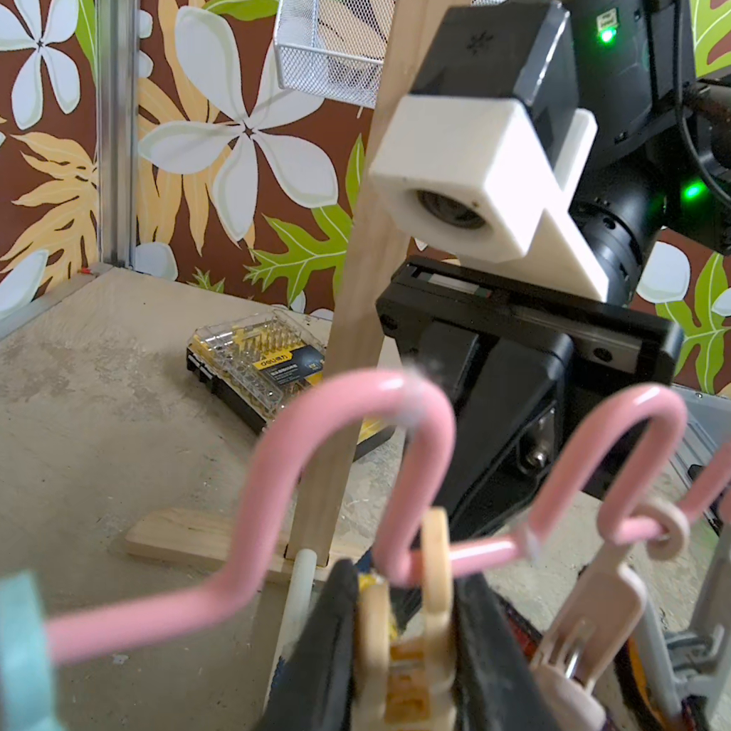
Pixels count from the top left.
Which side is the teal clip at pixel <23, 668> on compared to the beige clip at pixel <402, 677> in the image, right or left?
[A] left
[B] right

[A] left

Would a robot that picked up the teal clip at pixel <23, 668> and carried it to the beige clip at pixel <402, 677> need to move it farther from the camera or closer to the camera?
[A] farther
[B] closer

[A] farther

